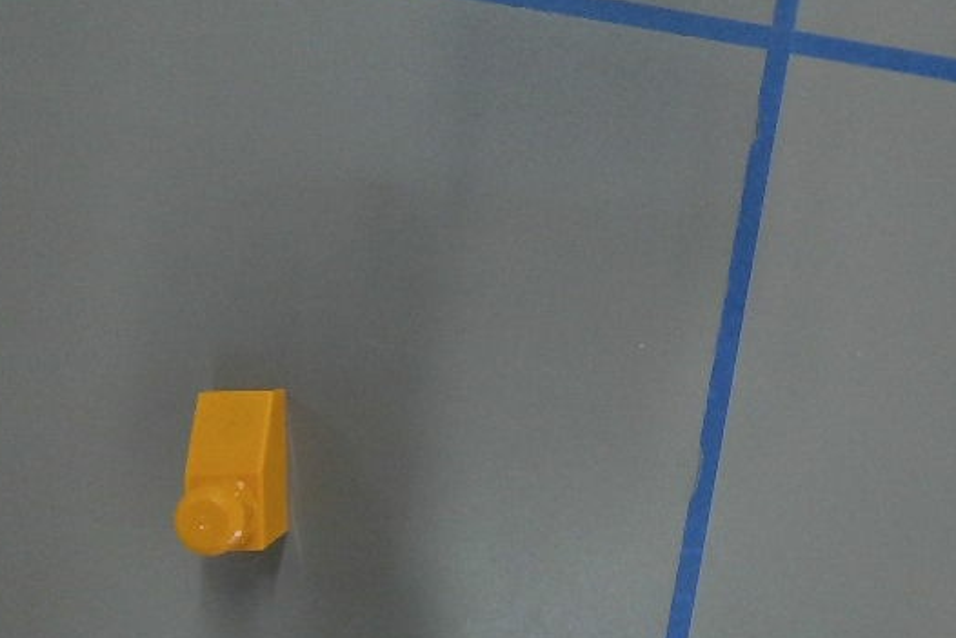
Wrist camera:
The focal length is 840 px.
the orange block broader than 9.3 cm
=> Nope
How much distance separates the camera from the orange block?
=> 32.2 cm
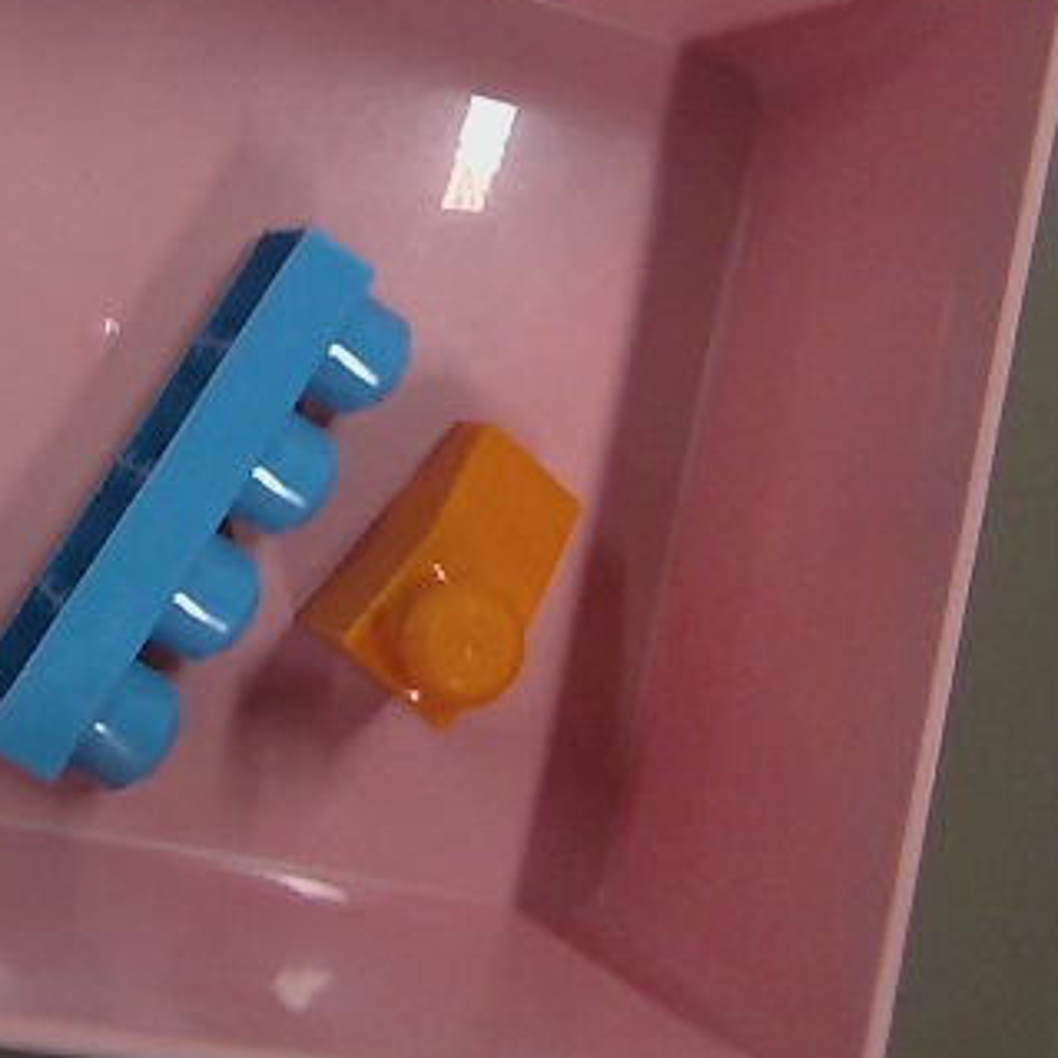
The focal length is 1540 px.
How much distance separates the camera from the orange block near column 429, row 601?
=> 32.0 cm
